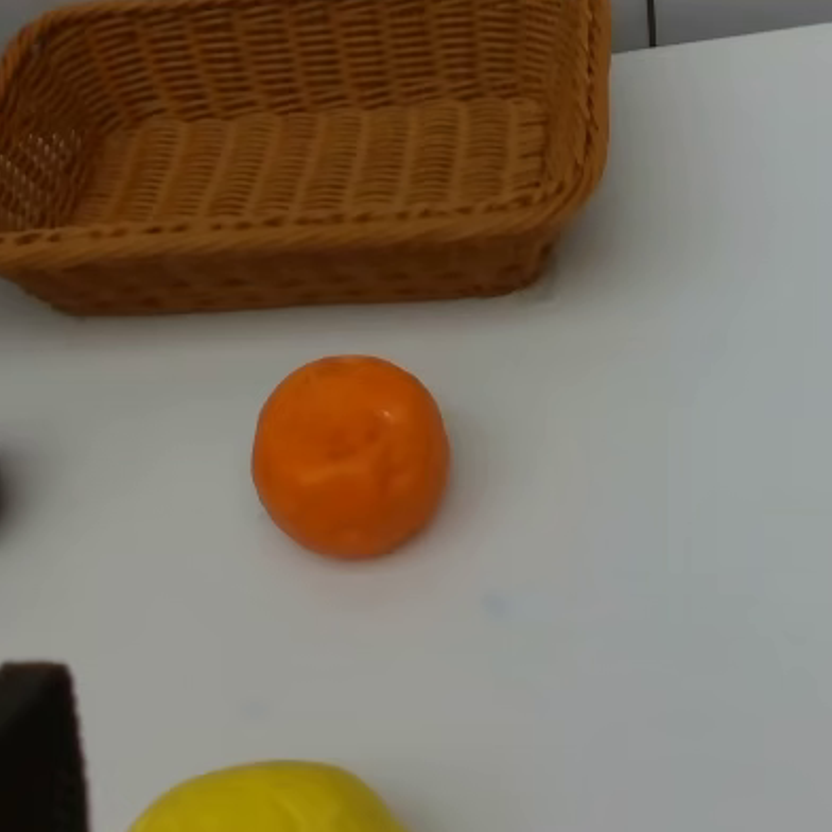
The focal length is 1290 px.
Input: Moving the lemon away from the photo's centre by pulling: which side is the puller on, right or left?
Output: left
Input: In the camera image, with column numbers increasing leftward, does the orange @ (351, 457) have a smaller or larger column number than the gripper?
Output: larger
Input: To push the lemon out of the shot without it ever being centred, should the camera turn right or left?
Output: right
Input: Turn the image a quarter turn counterclockwise. Which of the lemon or the orange @ (351, 457) would then be further left?
Output: the orange
